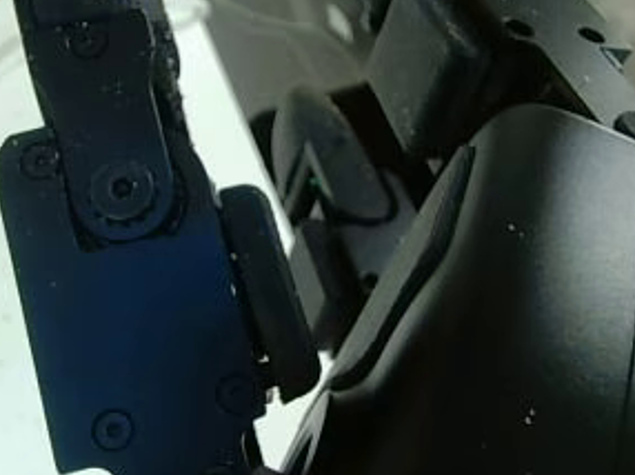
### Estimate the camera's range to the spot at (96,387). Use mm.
72 mm

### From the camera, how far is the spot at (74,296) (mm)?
74 mm

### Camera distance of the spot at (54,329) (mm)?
73 mm

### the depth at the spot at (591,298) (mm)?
65 mm

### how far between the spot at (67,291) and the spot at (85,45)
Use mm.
29 mm

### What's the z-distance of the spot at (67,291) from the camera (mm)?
74 mm

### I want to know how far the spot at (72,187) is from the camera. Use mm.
75 mm

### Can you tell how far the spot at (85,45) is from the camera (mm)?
79 mm

